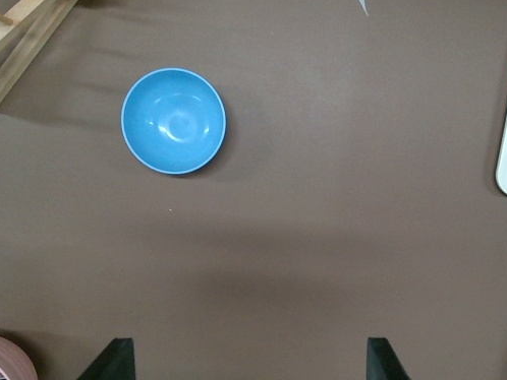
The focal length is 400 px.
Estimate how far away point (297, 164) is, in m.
0.563
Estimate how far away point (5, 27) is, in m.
0.473
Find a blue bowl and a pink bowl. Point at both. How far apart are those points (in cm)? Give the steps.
Blue bowl: at (173, 111), depth: about 53.9 cm
Pink bowl: at (3, 353), depth: about 53.6 cm
Difference in the image plane: about 40.7 cm
Depth difference = 53.9 - 53.6 = 0.3 cm
Total distance = sqrt(difference in the image plane^2 + depth difference^2) = sqrt(40.7^2 + 0.3^2) = 40.7 cm
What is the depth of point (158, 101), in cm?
52.8
